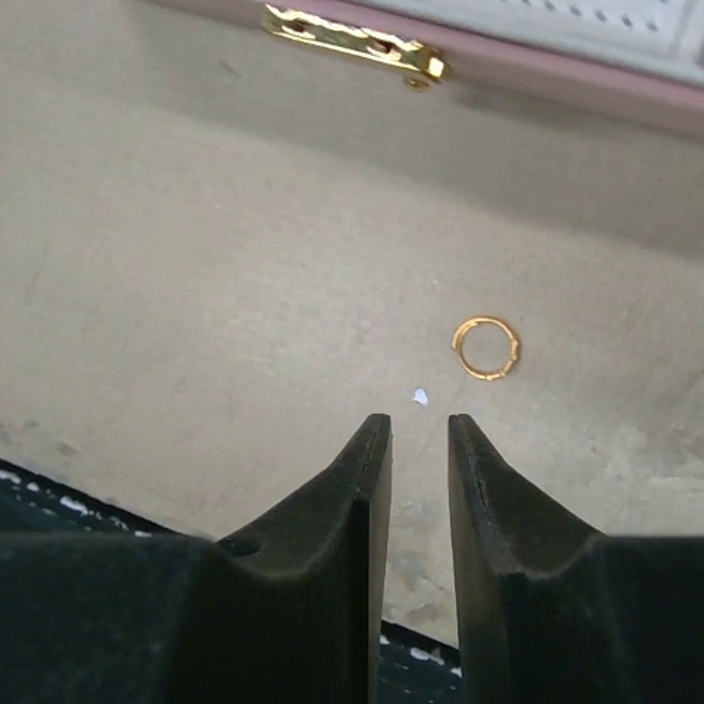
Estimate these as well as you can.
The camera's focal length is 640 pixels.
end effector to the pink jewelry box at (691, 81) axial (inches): 0.7
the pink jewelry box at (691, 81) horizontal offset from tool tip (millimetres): right: 44
